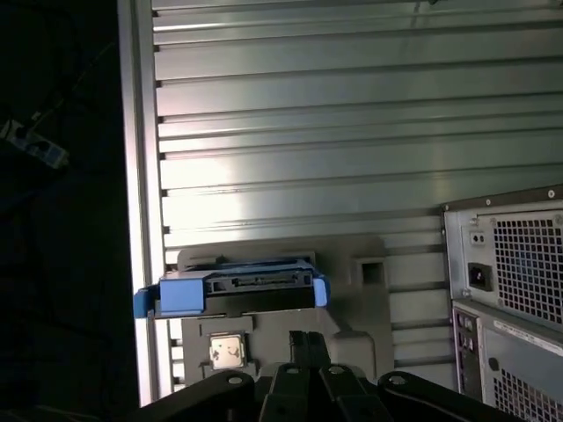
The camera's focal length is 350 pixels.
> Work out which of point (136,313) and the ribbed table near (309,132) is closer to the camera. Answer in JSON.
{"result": "point (136,313)"}
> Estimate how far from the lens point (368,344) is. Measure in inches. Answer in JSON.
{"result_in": 8.9}
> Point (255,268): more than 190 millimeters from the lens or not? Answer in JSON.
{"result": true}
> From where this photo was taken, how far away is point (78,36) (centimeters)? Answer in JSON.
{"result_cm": 121.7}
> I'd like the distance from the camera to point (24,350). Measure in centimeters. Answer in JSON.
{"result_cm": 116.4}
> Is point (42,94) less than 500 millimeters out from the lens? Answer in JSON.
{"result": false}
